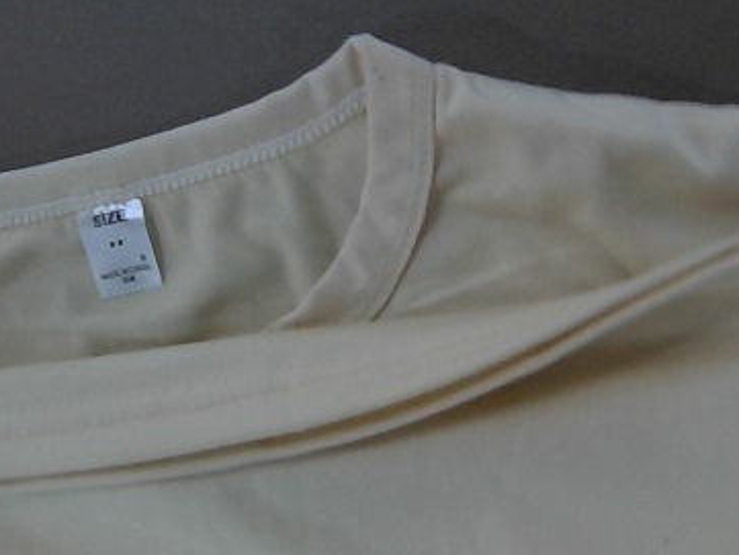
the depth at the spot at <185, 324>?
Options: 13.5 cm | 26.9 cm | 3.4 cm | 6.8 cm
26.9 cm
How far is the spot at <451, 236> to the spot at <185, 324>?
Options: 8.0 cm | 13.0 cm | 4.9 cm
8.0 cm
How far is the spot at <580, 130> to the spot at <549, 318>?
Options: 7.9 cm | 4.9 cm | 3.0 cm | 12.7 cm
4.9 cm
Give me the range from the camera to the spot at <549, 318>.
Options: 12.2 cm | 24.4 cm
24.4 cm
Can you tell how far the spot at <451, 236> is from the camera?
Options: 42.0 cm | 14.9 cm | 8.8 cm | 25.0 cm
25.0 cm
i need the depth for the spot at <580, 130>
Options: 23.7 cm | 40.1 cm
23.7 cm
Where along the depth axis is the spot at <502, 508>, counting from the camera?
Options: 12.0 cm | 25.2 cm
25.2 cm
